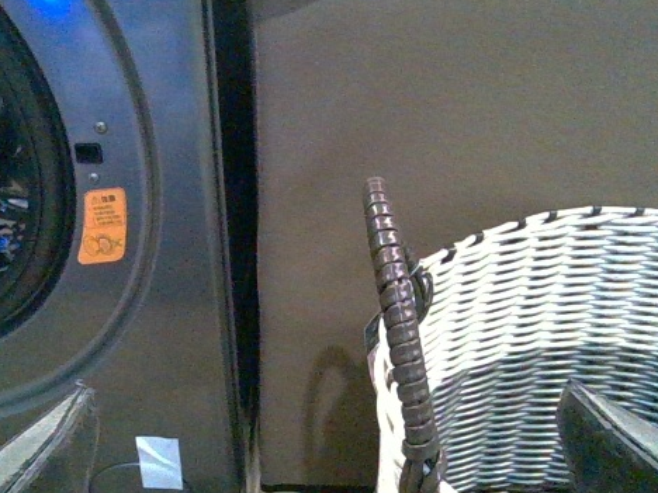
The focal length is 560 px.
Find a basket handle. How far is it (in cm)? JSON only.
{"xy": [423, 469], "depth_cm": 18.6}
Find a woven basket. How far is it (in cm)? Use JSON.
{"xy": [598, 297], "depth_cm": 43.5}
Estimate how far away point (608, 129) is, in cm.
37.9
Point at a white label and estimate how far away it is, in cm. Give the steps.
Location: (158, 454)
Opposite edges: (140, 465), (180, 461)
Size in the image = sqrt((180 - 140)^2 + (465 - 461)^2) = 40 px
True size: about 4.1 cm
Distance from the camera = focal length * true size / size in the image = 560 * 4.1 / 40 = 57.4 cm
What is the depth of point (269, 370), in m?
0.506
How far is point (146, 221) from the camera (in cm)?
40.9
